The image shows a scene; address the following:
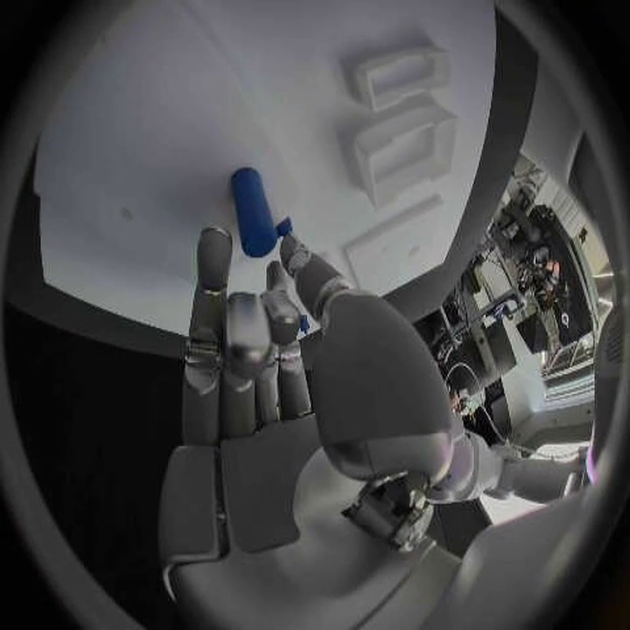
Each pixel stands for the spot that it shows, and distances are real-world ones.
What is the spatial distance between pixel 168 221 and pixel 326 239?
0.426ft

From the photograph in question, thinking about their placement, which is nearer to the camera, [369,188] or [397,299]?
[369,188]

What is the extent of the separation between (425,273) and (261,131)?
1.083 feet

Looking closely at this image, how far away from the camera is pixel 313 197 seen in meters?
0.12

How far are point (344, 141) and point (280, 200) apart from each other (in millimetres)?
52

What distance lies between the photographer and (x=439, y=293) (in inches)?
16.83

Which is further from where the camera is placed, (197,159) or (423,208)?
(423,208)

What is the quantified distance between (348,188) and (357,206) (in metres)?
0.02

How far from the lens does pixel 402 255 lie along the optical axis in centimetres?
19.9

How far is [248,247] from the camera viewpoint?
6.9 cm

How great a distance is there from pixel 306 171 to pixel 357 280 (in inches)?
5.66

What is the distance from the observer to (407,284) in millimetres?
303

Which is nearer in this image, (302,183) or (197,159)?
(197,159)

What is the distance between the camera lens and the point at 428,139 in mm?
87

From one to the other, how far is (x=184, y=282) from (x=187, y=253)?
0.114 feet

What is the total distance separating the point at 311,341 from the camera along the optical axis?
0.41 m

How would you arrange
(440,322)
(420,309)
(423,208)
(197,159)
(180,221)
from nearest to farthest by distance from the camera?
(197,159)
(180,221)
(423,208)
(420,309)
(440,322)

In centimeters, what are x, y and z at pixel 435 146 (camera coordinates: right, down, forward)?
(9.5, -10.2, 8.9)

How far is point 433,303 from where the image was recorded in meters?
0.50

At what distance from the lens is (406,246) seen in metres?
0.18

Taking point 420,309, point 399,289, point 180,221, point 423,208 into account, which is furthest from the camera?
point 420,309

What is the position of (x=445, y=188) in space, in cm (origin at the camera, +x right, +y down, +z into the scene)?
(13.6, -10.1, 12.7)

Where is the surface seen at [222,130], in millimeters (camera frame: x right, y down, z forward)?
(-43, -73, 63)
